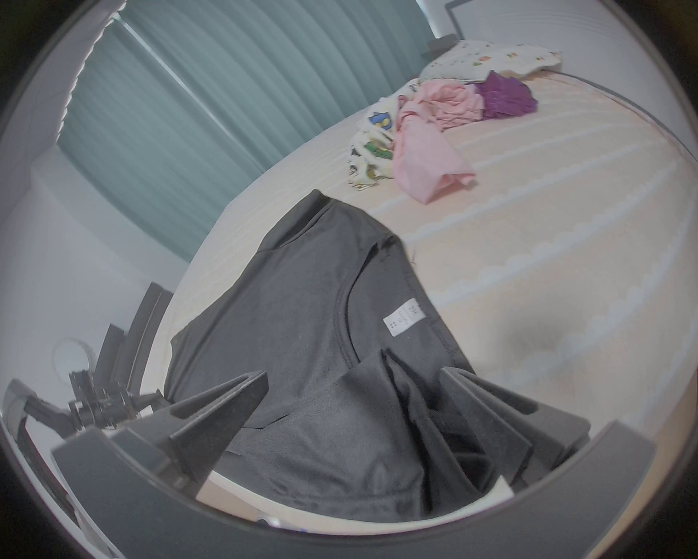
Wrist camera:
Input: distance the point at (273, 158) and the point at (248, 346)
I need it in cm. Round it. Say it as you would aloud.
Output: one hundred sixty centimetres
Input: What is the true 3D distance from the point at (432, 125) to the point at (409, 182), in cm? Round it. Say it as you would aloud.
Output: nine centimetres
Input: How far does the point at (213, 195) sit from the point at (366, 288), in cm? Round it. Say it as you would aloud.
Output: two hundred seven centimetres
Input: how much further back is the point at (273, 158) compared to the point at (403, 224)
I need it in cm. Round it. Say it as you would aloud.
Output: one hundred ten centimetres
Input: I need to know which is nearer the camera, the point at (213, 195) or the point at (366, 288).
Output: the point at (366, 288)
